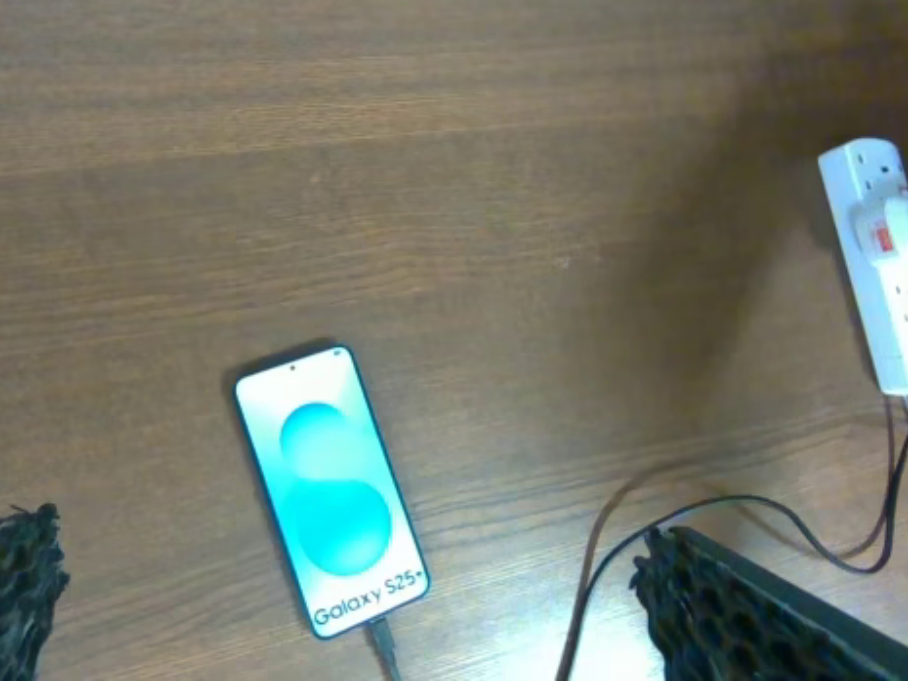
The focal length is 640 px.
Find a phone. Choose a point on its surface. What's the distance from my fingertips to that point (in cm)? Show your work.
Where the fingertips would meet: pixel (355, 555), depth ≈ 9.5 cm
Phone: pixel (319, 453), depth ≈ 37.2 cm
Forward = object depth - fingertip depth = 37.2 - 9.5 = 27.7 cm
Right of the fingertips ≈ -2.4 cm
Down from the fingertips ≈ 3.8 cm
Distance = √(forward² + right² + down²) = √(27.7² + (-2.4)² + 3.8²) = 28.1 cm
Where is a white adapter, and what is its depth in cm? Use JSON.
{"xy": [893, 229], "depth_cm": 46.6}
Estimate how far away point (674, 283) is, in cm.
47.0
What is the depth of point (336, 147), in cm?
41.8
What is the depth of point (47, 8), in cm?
38.3
